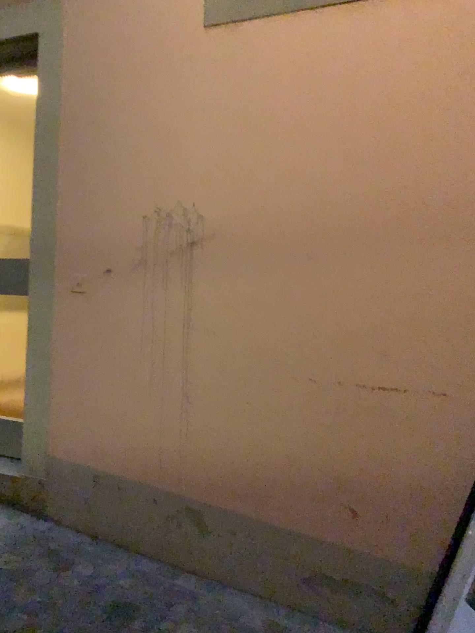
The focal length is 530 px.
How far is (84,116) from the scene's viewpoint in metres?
2.54

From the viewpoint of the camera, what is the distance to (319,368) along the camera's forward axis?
2.08 metres

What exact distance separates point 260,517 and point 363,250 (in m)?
1.16

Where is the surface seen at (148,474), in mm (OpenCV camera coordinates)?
(-400, 750, 2395)

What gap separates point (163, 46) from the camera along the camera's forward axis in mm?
2383

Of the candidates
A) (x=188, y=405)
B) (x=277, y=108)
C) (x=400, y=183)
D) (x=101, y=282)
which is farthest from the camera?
(x=101, y=282)

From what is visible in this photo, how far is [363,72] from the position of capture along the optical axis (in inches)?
79.6

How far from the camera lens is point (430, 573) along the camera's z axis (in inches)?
75.3

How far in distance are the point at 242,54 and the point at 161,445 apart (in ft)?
5.66

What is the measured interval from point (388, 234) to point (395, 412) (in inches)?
26.2

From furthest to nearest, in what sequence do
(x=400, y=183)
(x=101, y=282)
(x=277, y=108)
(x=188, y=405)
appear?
(x=101, y=282) > (x=188, y=405) > (x=277, y=108) > (x=400, y=183)

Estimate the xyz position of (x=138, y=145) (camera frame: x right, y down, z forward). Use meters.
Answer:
(-0.45, -0.75, 2.42)

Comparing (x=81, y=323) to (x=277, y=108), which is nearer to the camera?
(x=277, y=108)

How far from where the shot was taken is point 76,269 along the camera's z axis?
255 cm

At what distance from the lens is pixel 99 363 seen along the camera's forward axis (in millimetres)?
2496

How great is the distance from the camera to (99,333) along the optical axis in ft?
8.18

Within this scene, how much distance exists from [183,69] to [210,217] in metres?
0.67

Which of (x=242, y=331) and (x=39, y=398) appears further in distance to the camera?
(x=39, y=398)

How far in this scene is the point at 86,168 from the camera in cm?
254

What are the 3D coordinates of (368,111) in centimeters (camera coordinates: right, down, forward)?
(50, -76, 201)

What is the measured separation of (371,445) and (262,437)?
44cm

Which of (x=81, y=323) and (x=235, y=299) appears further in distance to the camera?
(x=81, y=323)

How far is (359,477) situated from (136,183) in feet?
5.21
